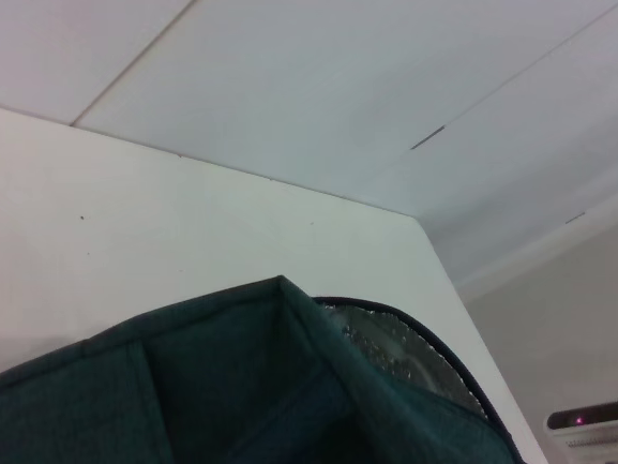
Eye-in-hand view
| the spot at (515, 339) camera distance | 158.6 cm |
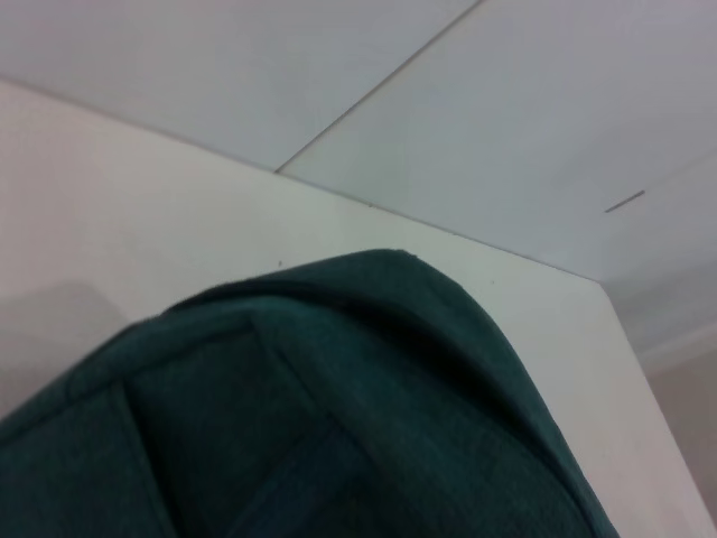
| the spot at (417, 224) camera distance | 63.2 cm |
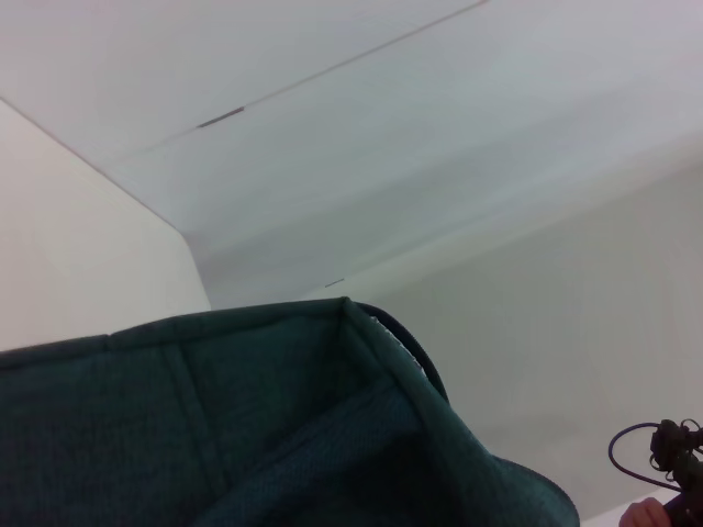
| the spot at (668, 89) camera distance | 92.2 cm |
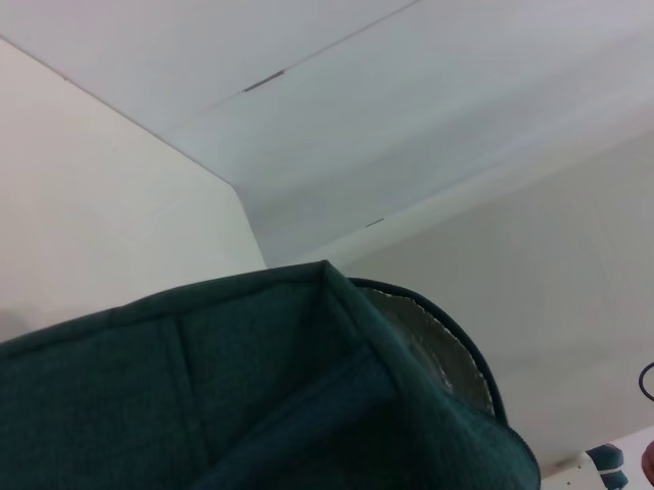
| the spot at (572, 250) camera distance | 144.1 cm |
